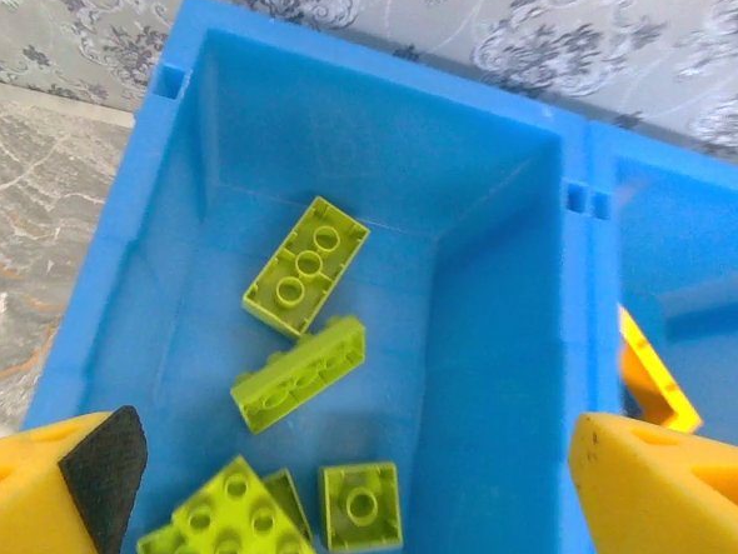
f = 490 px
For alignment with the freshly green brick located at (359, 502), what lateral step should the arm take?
right: 4 millimeters
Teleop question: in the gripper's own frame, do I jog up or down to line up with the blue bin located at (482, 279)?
down
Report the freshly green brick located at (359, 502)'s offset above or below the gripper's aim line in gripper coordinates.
down: 113 millimeters
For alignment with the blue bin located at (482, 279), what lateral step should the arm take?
right: 58 millimeters
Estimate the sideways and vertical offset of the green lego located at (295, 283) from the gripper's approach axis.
left: 26 millimeters; down: 39 millimeters
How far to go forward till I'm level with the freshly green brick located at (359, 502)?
74 millimeters
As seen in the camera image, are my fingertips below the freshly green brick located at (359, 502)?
no
